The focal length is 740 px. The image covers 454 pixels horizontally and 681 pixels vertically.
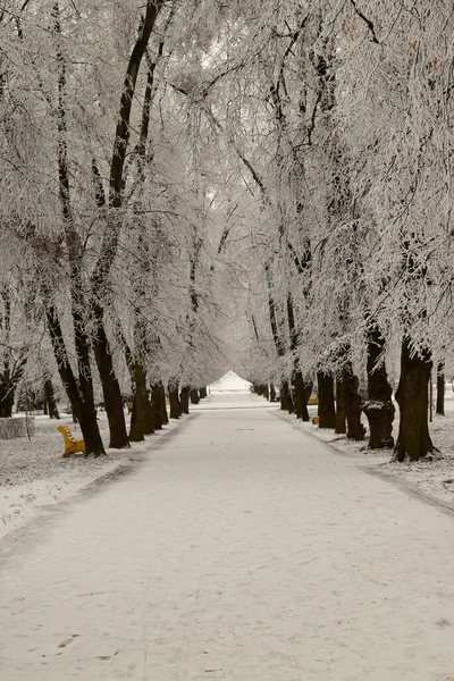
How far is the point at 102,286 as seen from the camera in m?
16.2

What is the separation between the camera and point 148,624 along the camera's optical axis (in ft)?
16.7

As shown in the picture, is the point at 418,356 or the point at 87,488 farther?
the point at 418,356

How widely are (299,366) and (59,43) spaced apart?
1252cm

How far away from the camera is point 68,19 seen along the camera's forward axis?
587 inches

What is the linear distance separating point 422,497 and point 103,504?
4.56m

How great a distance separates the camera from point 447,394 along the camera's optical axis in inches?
3051

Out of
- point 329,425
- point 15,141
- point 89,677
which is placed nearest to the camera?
point 89,677

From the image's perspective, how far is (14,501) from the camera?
10.8 m

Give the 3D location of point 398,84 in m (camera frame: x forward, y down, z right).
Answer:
(6.93, -2.39, 1.60)

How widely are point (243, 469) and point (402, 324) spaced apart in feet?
14.4

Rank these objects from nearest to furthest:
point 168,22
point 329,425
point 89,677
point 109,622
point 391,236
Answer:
point 89,677 < point 109,622 < point 391,236 < point 168,22 < point 329,425

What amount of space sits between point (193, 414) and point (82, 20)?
3372 cm

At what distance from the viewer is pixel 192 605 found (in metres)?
5.54

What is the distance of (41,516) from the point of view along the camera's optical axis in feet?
31.4

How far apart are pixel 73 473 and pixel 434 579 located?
32.1ft

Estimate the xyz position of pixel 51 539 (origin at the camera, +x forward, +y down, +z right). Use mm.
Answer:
(8055, 2160, -1901)

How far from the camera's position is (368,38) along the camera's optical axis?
18.5 feet

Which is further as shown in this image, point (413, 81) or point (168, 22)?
point (168, 22)

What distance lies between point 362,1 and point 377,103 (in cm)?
139

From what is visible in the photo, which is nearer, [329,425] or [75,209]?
[75,209]

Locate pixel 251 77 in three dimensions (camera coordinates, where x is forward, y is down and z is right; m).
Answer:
(6.82, -2.41, 0.22)

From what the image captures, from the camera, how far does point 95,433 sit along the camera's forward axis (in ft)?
59.5
